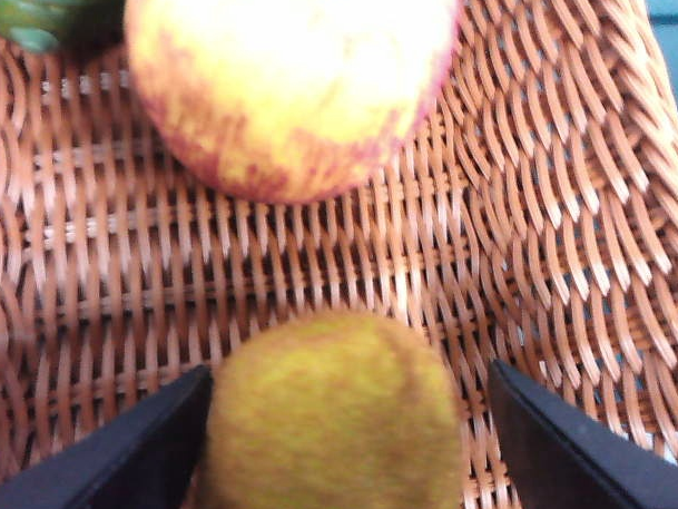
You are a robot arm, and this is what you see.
(1) Quick one: depth of the dark green fruit at (42, 10)?
A: 23.2 centimetres
B: 11.8 centimetres
Solution: B
(2) At what distance from the camera does the surface at (420, 390) appear?
A: 53.5 centimetres
B: 17.0 centimetres
C: 9.6 centimetres
D: 30.2 centimetres
Solution: C
(3) Camera distance of the fuzzy brown-green kiwi at (333, 423)?
A: 9.0 centimetres
B: 14.7 centimetres
Solution: A
(4) Estimate, in the real 3D scene, the distance from the surface at (571, 5) to the dark green fruit at (42, 10).
A: 24.3 centimetres
B: 13.1 centimetres
C: 7.0 centimetres
Solution: B
(5) Looking at this photo, what's the depth of the surface at (571, 5)?
A: 20.9 centimetres
B: 13.3 centimetres
Solution: B
(6) What's the depth to the surface at (542, 110)?
A: 6.8 centimetres
B: 14.0 centimetres
Solution: B
(7) I want to know how far the surface at (115, 28) is from the camera.
A: 9.1 centimetres
B: 4.2 centimetres
C: 13.3 centimetres
D: 6.2 centimetres
Solution: C
(8) How far into the scene is the surface at (133, 115), counting from the camera?
A: 7.1 centimetres
B: 3.3 centimetres
C: 14.9 centimetres
D: 1.6 centimetres
Solution: C
